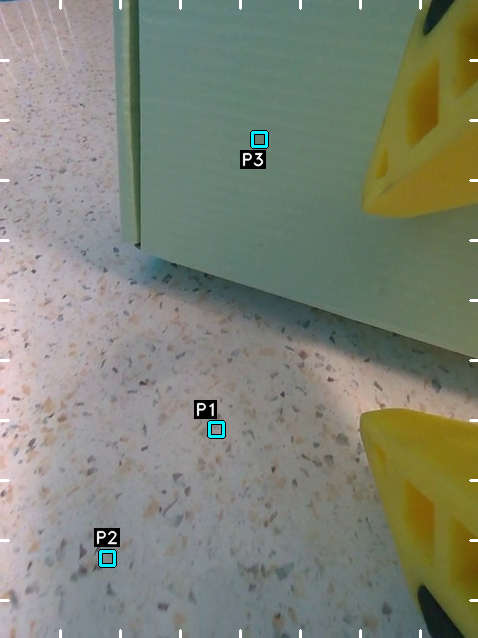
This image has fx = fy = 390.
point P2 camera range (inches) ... 3.5
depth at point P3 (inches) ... 4.1
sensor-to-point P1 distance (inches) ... 4.3
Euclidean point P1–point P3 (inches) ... 3.1
